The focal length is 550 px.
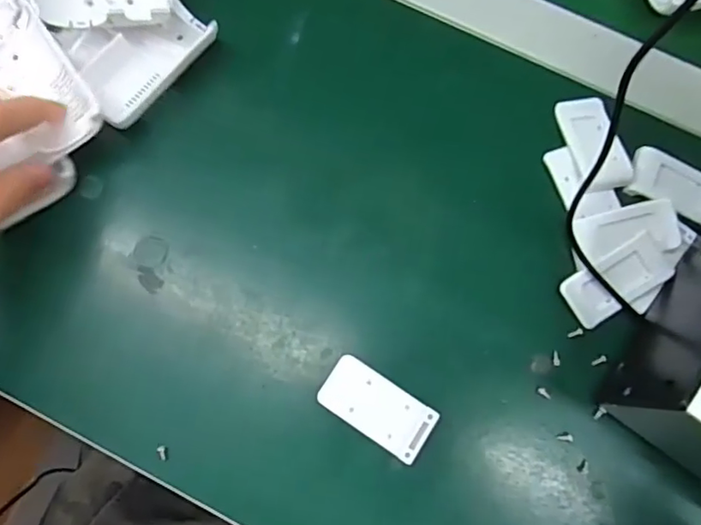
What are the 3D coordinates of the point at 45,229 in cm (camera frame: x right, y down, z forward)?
(-16.8, -1.8, 30.4)

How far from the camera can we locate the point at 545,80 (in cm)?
31.4

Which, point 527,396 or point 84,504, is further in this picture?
point 84,504

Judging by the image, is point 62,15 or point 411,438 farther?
point 62,15

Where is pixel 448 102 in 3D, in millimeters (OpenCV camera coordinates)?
(59, -96, 327)

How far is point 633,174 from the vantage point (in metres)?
0.296

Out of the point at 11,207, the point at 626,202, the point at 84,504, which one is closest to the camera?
the point at 11,207

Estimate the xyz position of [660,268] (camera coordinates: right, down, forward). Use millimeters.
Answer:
(160, 3, 283)

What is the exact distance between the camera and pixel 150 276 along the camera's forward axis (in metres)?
0.288

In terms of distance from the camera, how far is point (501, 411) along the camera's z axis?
0.288 m

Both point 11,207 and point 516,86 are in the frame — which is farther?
point 516,86

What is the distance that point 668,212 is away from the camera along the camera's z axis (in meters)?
0.287

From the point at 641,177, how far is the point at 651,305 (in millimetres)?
70

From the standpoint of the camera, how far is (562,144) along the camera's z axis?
0.998 feet

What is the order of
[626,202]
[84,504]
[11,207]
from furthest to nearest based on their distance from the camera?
[84,504], [626,202], [11,207]

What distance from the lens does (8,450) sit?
2.085 feet

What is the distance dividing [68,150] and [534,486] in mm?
293

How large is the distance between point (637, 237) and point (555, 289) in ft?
0.158

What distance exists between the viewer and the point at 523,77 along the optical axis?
316mm

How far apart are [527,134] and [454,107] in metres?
0.046

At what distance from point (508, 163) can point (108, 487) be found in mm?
333

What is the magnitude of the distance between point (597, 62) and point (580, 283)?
17.5 centimetres

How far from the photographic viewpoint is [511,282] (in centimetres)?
29.4
